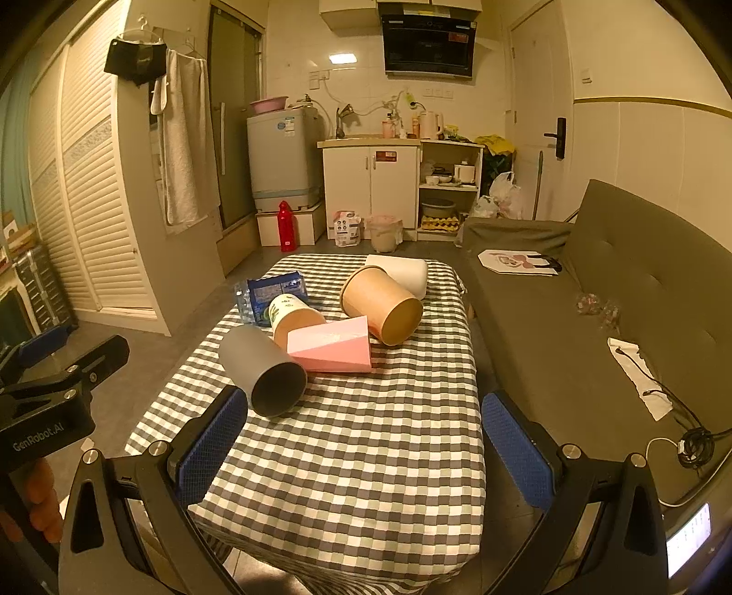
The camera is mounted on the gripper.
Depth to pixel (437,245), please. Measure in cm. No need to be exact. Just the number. 205
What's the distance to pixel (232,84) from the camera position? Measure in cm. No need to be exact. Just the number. 136
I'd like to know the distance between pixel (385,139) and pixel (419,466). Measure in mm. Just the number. 2020
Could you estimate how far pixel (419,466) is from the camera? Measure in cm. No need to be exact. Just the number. 23
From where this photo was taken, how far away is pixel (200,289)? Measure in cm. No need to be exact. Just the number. 142
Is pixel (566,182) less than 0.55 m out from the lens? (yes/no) no
